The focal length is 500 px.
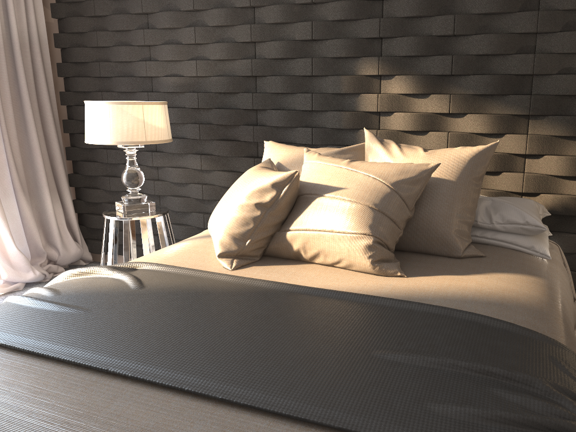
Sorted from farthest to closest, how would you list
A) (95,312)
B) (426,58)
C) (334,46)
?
(334,46) > (426,58) > (95,312)

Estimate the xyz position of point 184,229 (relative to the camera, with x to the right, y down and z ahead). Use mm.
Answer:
(-708, 90, 3564)

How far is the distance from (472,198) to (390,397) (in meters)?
1.24

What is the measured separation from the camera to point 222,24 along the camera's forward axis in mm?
3102

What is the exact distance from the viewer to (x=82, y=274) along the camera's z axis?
1.94 metres

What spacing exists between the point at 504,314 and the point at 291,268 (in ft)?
2.63

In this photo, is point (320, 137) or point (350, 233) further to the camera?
point (320, 137)

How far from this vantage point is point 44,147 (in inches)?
149

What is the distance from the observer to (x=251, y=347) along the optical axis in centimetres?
131

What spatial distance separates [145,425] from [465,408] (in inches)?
26.6

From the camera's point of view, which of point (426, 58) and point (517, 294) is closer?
point (517, 294)

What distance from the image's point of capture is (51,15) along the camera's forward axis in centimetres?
382

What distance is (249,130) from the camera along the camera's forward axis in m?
3.18

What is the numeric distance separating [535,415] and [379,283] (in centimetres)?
81

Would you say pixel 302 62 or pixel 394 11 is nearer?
pixel 394 11

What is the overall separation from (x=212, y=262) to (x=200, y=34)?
69.4 inches

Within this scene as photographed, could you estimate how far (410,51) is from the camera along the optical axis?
8.61 ft

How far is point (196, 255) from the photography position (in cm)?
215

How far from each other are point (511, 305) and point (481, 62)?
57.0 inches

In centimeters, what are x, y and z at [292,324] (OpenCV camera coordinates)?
(1, 31, 143)

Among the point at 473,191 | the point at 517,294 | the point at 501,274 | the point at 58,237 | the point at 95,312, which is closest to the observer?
the point at 95,312

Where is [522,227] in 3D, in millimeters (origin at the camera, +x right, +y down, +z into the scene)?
(1032, 51, 2127)

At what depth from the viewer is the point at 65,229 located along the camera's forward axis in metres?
3.84
